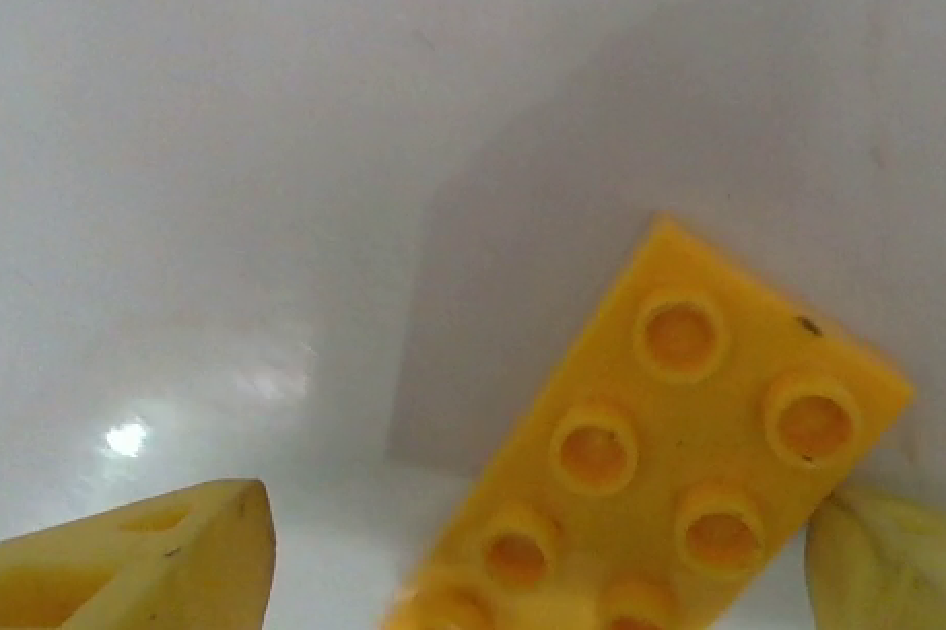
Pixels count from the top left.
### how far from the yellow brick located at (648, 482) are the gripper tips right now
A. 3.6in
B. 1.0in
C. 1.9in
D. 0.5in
D. 0.5in

